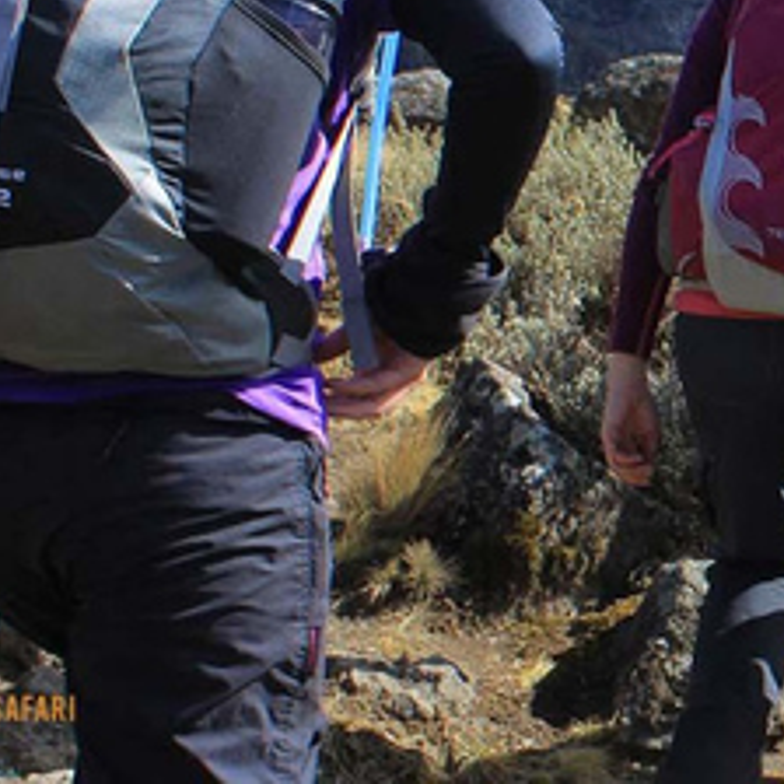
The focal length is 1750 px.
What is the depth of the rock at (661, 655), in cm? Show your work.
Edges: (683, 558), (642, 752)
Actual span ≈ 40.3 cm
Apparent span = √((683 - 642)² + (752 - 558)²) = 198 px
Depth = focal length × actual span / apparent span = 1750 × 40.3 / 198 = 356.2 cm
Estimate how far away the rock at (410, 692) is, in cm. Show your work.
Edges: (328, 683), (474, 687)
Actual span ≈ 30.5 cm
Apparent span = √((474 - 328)² + (687 - 683)²) = 146 px
Depth = focal length × actual span / apparent span = 1750 × 30.5 / 146 = 365.6 cm
